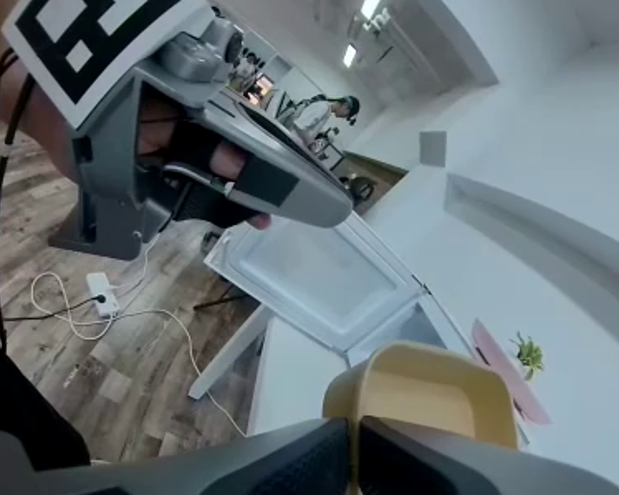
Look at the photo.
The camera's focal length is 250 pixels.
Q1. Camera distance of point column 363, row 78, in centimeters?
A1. That's 484.5 cm.

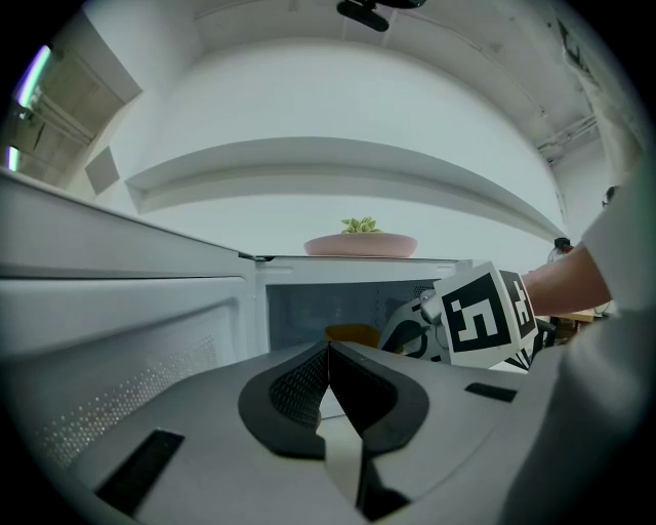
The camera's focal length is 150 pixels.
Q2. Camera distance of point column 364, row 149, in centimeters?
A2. That's 53.7 cm.

